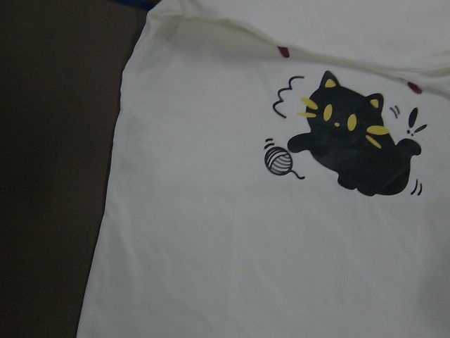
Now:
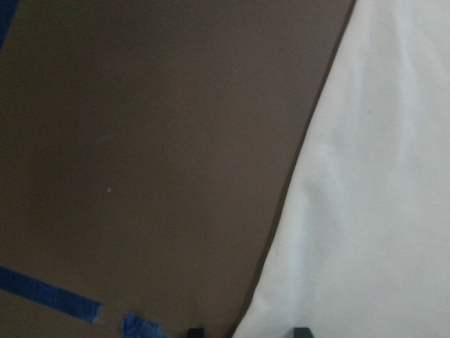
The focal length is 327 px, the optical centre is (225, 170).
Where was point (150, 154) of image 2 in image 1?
out of view
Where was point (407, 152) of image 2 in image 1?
[140, 300]
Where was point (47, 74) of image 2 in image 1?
out of view
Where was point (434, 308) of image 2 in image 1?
out of view
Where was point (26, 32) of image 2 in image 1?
out of view
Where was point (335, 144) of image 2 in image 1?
[99, 305]
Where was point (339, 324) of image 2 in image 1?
out of view
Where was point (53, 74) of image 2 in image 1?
out of view
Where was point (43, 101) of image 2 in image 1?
out of view
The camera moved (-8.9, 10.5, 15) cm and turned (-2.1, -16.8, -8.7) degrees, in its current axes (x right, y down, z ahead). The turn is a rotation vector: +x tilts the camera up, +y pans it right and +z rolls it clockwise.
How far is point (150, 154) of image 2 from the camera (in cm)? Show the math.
In image 1: out of view, so can't triangulate
Estimated depth ≈ 15.5 cm
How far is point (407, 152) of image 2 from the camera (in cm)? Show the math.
In image 1: (140, 300)
Lens distortion: small
Corrected for the turn = (140, 300) rotated by (2.1, 16.8, 8.7) degrees = (221, 275)
Disparity in x = 221 − 407 = -186 px
Pixels from centre = 221 − 225 = -4 px
Depth = (focal length × move right − pixels from centre × move ahead) / disparity = (327 × (-8.9) − (-4) × 15) / (-186) = (-2910.3 − (-60)) / (-186) = -2850.3 / (-186) = 15.3 cm
